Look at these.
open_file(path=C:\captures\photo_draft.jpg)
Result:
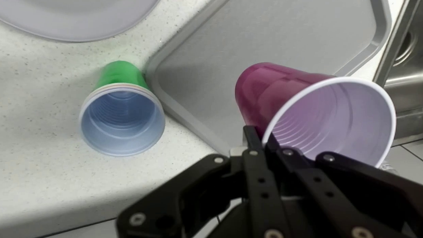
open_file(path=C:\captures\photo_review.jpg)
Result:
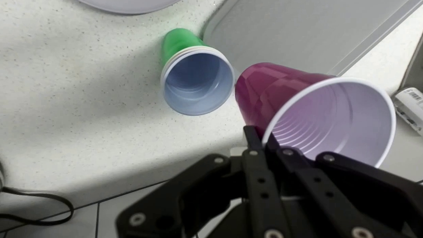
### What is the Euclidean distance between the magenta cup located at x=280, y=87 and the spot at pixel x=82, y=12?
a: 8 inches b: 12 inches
b

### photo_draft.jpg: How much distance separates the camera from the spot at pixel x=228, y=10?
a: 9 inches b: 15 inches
b

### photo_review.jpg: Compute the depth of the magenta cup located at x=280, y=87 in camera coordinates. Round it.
6 inches

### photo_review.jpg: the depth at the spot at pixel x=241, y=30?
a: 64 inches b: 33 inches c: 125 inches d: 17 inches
d

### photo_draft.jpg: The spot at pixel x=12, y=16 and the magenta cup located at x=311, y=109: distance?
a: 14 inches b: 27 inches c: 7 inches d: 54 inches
a

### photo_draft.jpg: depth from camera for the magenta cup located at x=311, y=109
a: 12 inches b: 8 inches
b

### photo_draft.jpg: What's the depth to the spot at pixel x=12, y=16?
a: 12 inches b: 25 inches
a

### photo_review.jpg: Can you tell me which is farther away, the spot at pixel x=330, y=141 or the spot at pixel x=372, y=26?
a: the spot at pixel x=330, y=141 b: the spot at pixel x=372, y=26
b

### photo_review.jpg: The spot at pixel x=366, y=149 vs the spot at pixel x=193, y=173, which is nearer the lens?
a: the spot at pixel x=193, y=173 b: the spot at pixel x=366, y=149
a

